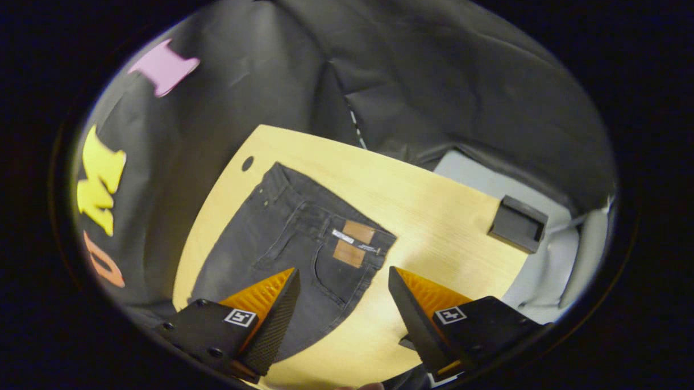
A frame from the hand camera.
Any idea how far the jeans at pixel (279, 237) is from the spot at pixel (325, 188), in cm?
It comes to 11.5 cm.
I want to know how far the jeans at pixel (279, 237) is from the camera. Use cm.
Somewhere near 26.5 cm.
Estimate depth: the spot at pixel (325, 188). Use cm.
The camera is 27.8 cm from the spot at pixel (325, 188).
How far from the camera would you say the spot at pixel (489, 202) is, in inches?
Estimated at 6.9 in.
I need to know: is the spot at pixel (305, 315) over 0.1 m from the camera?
Yes.
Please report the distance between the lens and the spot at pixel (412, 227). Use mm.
About 206 mm from the camera.
